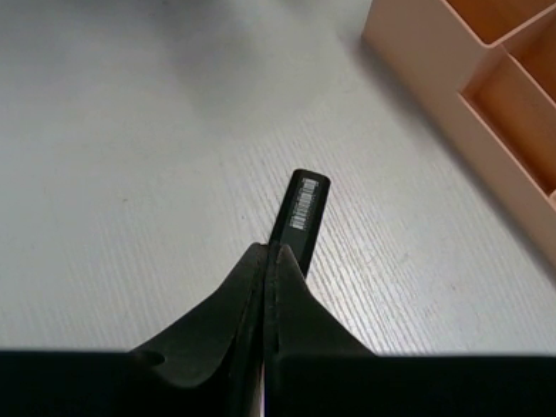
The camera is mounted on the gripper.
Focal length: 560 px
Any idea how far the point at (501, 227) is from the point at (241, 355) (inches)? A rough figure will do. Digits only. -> 12
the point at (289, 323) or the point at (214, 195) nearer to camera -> point at (289, 323)
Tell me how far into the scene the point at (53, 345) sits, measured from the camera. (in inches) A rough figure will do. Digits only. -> 12
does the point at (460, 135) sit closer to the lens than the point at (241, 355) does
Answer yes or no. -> no
